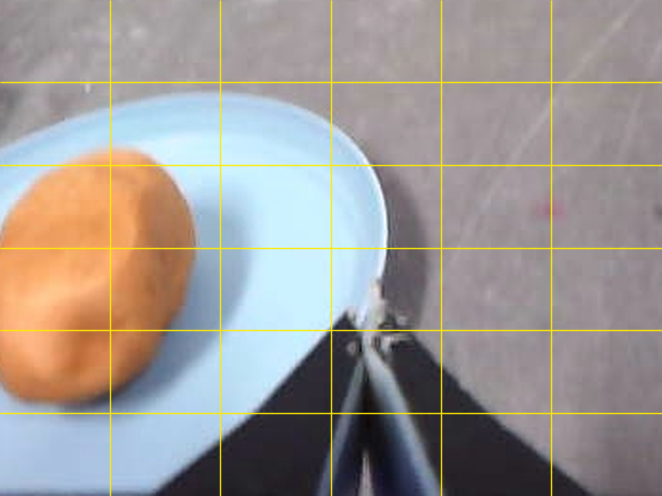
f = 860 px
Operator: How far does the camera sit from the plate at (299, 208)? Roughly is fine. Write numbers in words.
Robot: Three hundred twenty-six millimetres
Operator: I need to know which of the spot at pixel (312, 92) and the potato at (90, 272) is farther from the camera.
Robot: The spot at pixel (312, 92)
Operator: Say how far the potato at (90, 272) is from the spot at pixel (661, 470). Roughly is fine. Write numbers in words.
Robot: One hundred sixty-four millimetres
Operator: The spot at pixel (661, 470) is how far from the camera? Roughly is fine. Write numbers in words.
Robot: Two hundred twenty-seven millimetres
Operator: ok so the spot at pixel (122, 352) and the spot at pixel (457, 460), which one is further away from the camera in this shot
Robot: The spot at pixel (122, 352)
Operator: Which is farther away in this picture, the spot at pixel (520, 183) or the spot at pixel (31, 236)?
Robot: The spot at pixel (520, 183)
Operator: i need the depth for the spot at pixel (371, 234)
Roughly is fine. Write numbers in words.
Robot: Two hundred ninety-one millimetres
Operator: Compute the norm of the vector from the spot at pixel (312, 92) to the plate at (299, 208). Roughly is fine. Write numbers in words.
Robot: Eighty-seven millimetres
